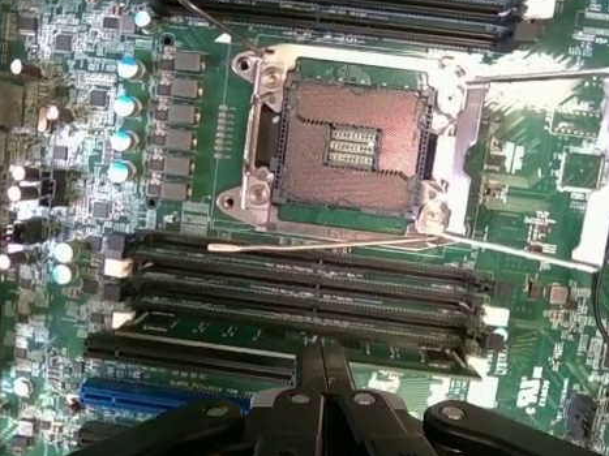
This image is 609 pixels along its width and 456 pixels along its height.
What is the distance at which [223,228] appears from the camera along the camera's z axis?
0.698 ft

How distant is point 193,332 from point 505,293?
11.9 centimetres

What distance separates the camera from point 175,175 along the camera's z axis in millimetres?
209

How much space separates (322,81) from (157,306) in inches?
4.49

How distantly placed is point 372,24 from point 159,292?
0.14m

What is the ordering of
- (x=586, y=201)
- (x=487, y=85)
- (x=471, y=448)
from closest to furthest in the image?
(x=471, y=448) < (x=487, y=85) < (x=586, y=201)

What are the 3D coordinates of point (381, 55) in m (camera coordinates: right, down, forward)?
(0.031, -0.069, 0.205)

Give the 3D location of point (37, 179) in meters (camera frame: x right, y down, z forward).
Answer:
(-0.111, -0.020, 0.207)

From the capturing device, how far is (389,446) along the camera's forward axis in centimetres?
9.1

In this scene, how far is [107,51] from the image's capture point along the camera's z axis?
0.20 m

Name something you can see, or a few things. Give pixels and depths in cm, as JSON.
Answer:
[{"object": "ram", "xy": [294, 332], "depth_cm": 21.3}, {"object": "empty processor socket", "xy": [341, 146], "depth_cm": 20.7}]

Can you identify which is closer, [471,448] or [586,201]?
[471,448]

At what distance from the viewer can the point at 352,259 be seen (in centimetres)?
21.1

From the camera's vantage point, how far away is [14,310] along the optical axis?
219 mm

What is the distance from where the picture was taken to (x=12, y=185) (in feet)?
0.68

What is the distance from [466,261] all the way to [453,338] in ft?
0.10

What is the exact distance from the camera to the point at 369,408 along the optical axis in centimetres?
11.0
